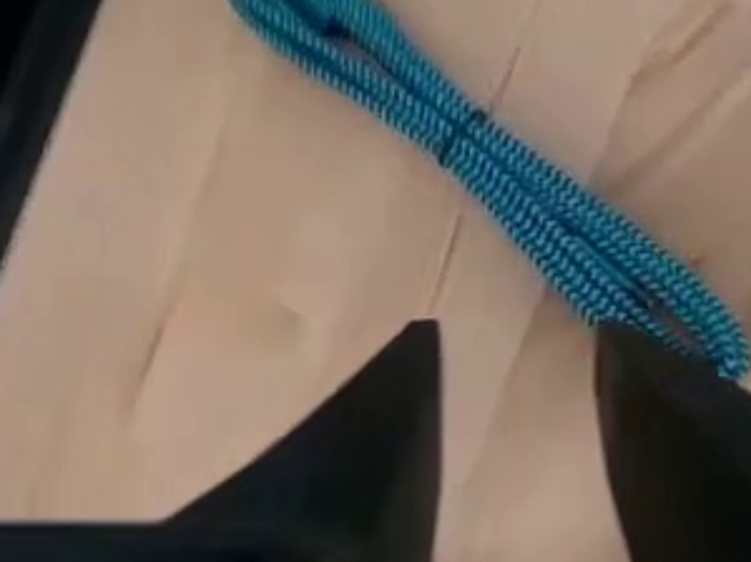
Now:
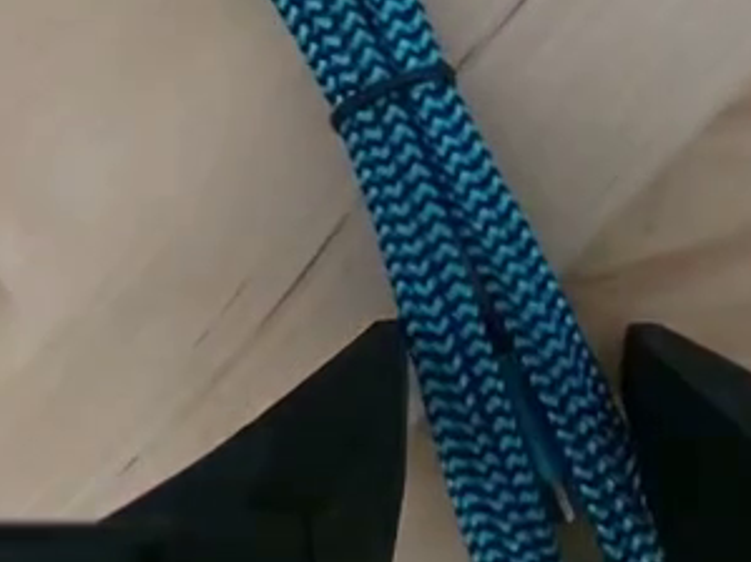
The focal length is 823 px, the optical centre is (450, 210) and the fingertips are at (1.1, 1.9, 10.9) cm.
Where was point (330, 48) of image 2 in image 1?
[422, 130]
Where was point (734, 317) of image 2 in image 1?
[678, 188]
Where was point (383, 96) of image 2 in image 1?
[456, 138]
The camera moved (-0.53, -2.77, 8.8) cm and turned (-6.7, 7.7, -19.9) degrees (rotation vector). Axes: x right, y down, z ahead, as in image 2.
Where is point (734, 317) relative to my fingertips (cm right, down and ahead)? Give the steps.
Match in image 1: (678, 188)
Lens distortion: small
Without the rotation = (678, 188) rotated by (6.7, -7.7, 19.9) degrees = (576, 153)
Shift in y = 153 − 317 = -164 px
Pixels from centre = 153 − 210 = -57 px
Depth = (focal length × move down − pixels from centre × move ahead) / shift = (823 × (-2.77) − (-57) × 8.8) / (-164) = (-2279.71 − (-501.6)) / (-164) = -1778.11 / (-164) = 10.8 cm
Right of the camera = (x − centre x) × depth / focal length = (734 − 450) × 10.8 / 823 = 3.7 cm
Down from the camera = (y − centre y) × depth / focal length = (317 − 210) × 10.8 / 823 = 1.4 cm
Offset = (right, down, depth) − fingertips = (3.7, 1.4, 10.8) − (1.1, 1.9, 10.9) = (2.6, -0.5, -0.1) cm
Between the fingers? maybe
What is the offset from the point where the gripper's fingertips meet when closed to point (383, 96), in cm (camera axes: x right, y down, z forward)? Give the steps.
Match in image 1: (456, 138)
Lens distortion: small
Without the rotation = (456, 138) rotated by (6.7, -7.7, 19.9) degrees = (388, 28)
Shift in y = 28 − 96 = -68 px
Pixels from centre = 28 − 210 = -182 px
Depth = (focal length × move down − pixels from centre × move ahead) / shift = (823 × (-2.77) − (-182) × 8.8) / (-68) = (-2279.71 − (-1601.6)) / (-68) = -678.11 / (-68) = 10.0 cm
Right of the camera = (x − centre x) × depth / focal length = (383 − 450) × 10.0 / 823 = -0.8 cm
Down from the camera = (y − centre y) × depth / focal length = (96 − 210) × 10.0 / 823 = -1.4 cm
Offset = (right, down, depth) − fingertips = (-0.8, -1.4, 10.0) − (1.1, 1.9, 10.9) = (-1.9, -3.3, -0.9) cm
Between the fingers? no
